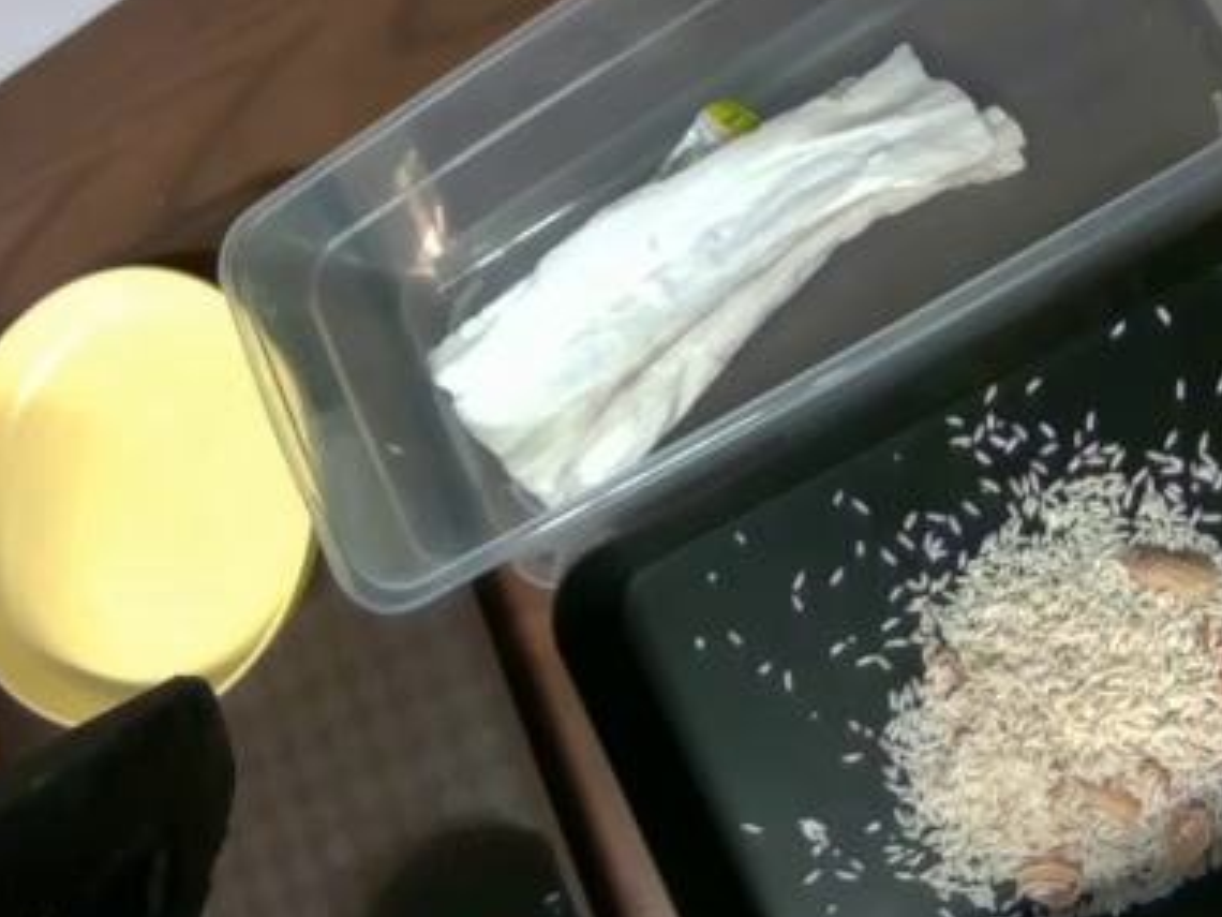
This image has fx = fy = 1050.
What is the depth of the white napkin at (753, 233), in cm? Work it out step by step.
True span ≈ 19.5 cm
Endpoints: (481, 440), (950, 84)
Span in the image = sqrt((950 - 481)^2 + (440 - 84)^2) = 589 px
Distance from the camera = focal length * true span / span in the image = 1050 * 19.5 / 589 = 34.8 cm
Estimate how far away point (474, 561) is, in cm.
28.7
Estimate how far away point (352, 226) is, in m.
0.33
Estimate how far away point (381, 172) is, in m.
0.32
